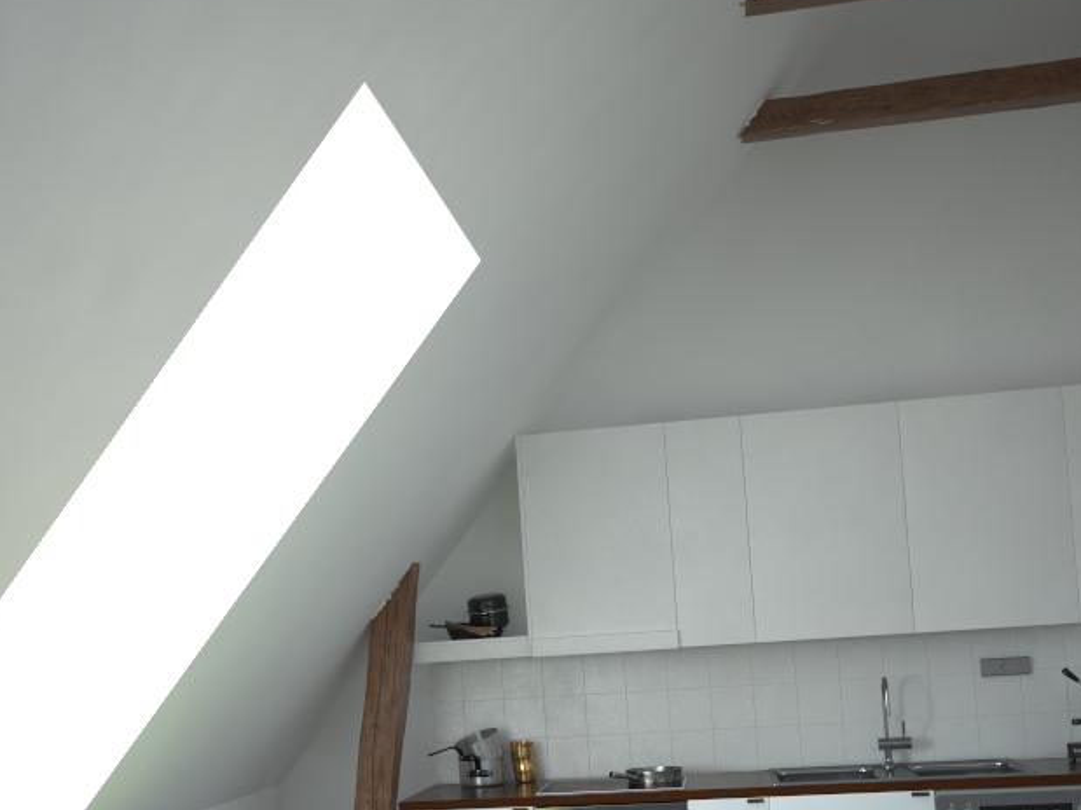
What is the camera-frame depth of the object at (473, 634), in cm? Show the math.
Edges: (448, 631), (501, 634)
Physical size across the line of sight ≈ 22.7 cm
Apparent size = √((501 - 448)² + (634 - 631)²) = 53 px
Focal length ≈ 1550 px
Distance = focal length · physical size / apparent size = 1550 · 22.7 / 53 = 663.9 cm
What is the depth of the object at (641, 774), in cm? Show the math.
Edges: (609, 776), (683, 774)
Physical size across the line of sight ≈ 30.1 cm
Apparent size = √((683 - 609)² + (776 - 774)²) = 74 px
Distance = focal length · physical size / apparent size = 1550 · 30.1 / 74 = 630.5 cm
